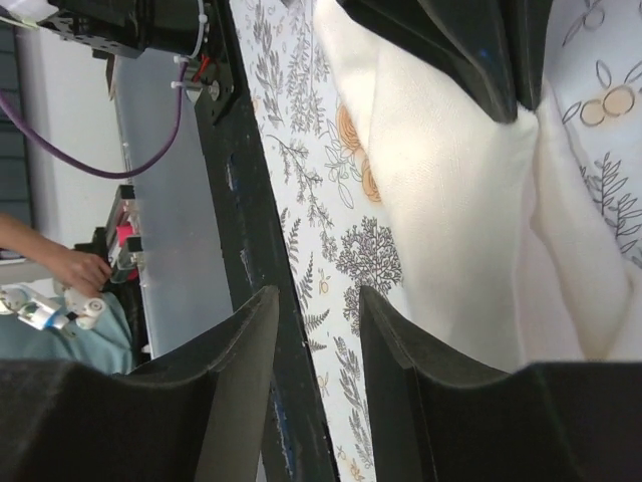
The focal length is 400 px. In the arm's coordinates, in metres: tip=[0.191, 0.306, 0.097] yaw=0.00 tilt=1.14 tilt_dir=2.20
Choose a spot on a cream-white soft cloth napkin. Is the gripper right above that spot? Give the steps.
Cream-white soft cloth napkin: at (518, 276)
Spot straight below the gripper: (419, 282)
Error right in the picture ≈ 0.046 m
Error up in the picture ≈ 0.007 m
Picture right, in the arm's axes = (cos(yaw), sin(yaw)) = (cos(0.00), sin(0.00)) = (1.000, 0.000)
Picture up, in the arm's axes = (-sin(yaw), cos(yaw)) = (0.000, 1.000)
Move = error right × picture right + error up × picture up = 0.046 × (1.000, 0.000) + 0.007 × (0.000, 1.000) = (0.046, 0.007) m
Target = tip + move = (0.191, 0.306) + (0.046, 0.007) = (0.237, 0.313) m
Length of the move = √(0.046² + 0.007²) = 0.047 m
Lined up (within 0.02 m)? 0.047 ≥ 0.02, so no
